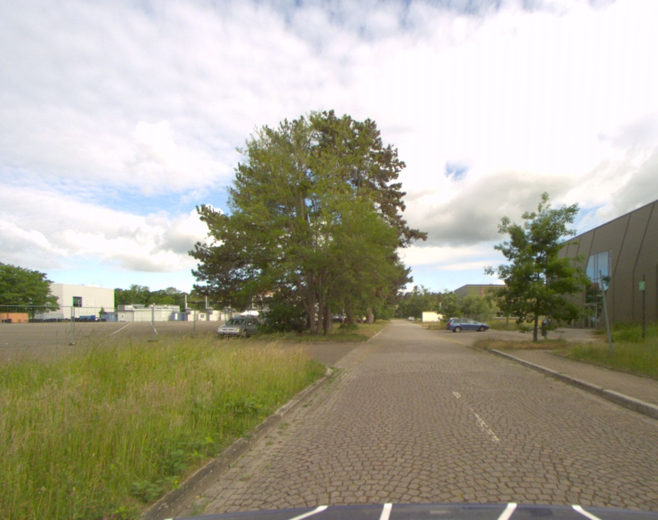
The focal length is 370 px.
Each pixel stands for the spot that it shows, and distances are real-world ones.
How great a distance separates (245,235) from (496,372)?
1896 centimetres

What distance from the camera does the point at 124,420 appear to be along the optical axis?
157 inches

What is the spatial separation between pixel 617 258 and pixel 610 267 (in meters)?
1.25

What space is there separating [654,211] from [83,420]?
34.5 m

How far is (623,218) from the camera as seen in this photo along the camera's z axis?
2852cm

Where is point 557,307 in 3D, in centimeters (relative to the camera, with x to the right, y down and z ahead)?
(1097, 217, 1599)

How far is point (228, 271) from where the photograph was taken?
2941cm

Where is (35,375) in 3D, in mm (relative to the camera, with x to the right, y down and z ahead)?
(-4497, 1860, 6351)

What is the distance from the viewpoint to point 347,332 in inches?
1032

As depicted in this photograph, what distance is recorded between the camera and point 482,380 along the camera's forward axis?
8.80 meters

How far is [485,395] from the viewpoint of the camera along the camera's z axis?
7.05 metres

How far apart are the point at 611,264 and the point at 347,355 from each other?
28.6m

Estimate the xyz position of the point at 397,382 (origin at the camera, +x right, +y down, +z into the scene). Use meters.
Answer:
(1.77, 3.12, 8.90)

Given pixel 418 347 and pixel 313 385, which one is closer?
pixel 313 385

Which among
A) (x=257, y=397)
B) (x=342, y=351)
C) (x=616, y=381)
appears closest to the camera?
(x=257, y=397)

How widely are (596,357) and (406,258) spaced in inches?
586

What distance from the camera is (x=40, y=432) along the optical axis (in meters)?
3.83

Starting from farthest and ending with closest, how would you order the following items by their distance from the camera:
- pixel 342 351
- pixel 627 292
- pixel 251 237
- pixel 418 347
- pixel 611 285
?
pixel 611 285 → pixel 627 292 → pixel 251 237 → pixel 418 347 → pixel 342 351

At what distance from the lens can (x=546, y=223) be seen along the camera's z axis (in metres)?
17.2

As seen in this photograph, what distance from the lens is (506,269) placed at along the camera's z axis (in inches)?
678

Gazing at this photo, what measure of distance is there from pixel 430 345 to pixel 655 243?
66.3ft

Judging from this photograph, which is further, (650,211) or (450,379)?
(650,211)

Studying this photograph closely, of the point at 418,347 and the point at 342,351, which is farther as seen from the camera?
the point at 418,347
